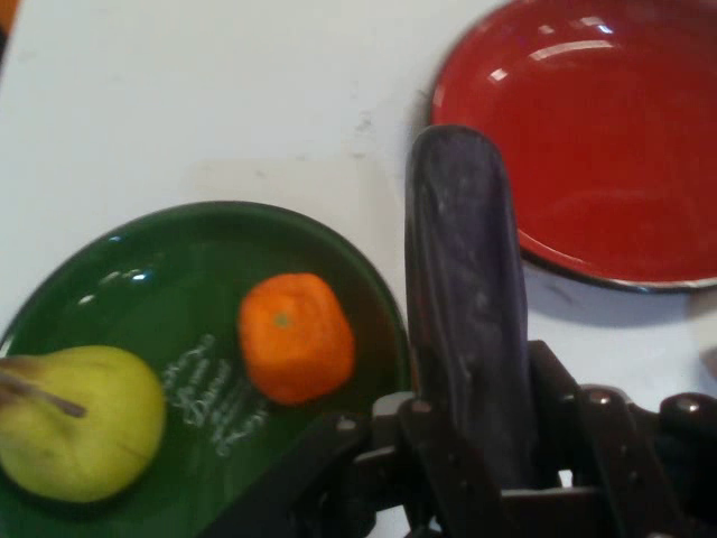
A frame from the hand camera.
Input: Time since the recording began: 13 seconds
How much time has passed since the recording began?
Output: 13 seconds
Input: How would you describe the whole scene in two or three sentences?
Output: Two plates sit on a white surface, a green one holding a yellow-green pear-like fruit and an orange fruit, and a red one that looks empty. In the foreground, black gripper parts and a long, dark, rounded object cover part of the view.
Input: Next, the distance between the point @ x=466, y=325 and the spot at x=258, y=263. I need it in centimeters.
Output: 25.3 centimetres
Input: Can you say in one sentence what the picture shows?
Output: A robot gripper and a long dark rounded object appear over a white table with a green plate of fruit and a red plate.
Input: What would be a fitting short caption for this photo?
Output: Robot gripper above two plates
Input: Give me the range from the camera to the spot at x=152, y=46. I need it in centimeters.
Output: 51.3 centimetres
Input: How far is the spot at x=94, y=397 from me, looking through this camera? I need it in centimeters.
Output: 30.5 centimetres
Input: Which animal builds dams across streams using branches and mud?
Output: The beaver
